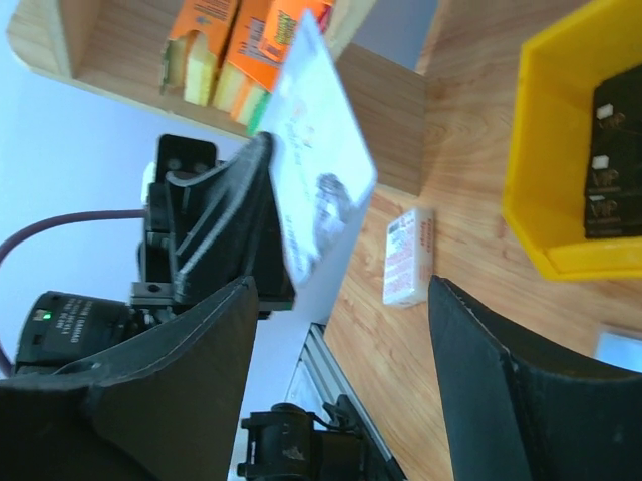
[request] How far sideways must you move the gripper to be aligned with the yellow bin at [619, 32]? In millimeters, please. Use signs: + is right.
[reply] 194
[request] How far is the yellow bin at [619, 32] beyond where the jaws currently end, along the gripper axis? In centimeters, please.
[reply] 21.2
